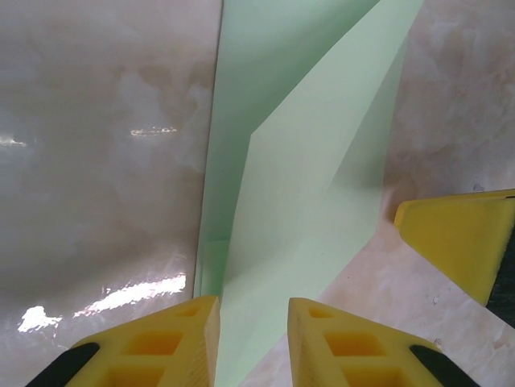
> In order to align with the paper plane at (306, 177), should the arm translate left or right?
right
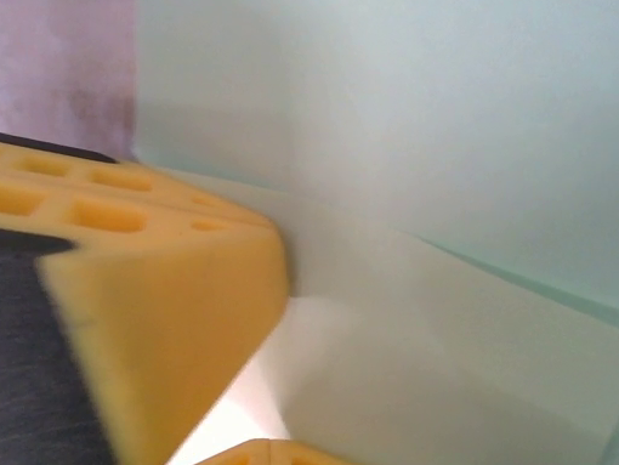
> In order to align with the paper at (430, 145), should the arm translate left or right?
right
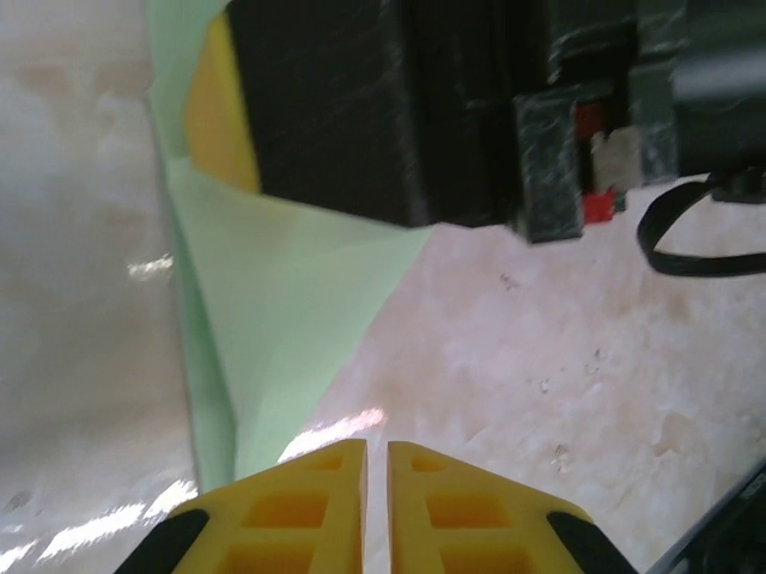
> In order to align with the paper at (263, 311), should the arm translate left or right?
left
